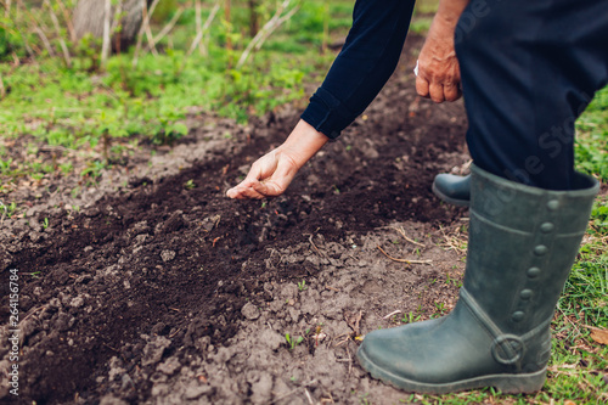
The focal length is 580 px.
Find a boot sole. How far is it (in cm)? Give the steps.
Pixel: (459, 386)
Edge pixels: (359, 361), (541, 386)
Size in pixels = sqrt((541 - 359)^2 + (386 - 361)^2) = 184 px
Actual size ≈ 27.7 cm
Depth = focal length * actual size / size in pixels = 580 * 27.7 / 184 = 87.3 cm
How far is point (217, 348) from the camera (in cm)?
93.6
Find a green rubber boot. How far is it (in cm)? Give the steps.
Pixel: (493, 294)
Edge pixels: (422, 392), (580, 175)
Size in pixels = sqrt((580 - 422)^2 + (392 - 175)^2) = 268 px
Actual size ≈ 38.7 cm
Depth = focal length * actual size / size in pixels = 580 * 38.7 / 268 = 83.8 cm
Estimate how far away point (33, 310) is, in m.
0.994
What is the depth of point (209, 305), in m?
1.013
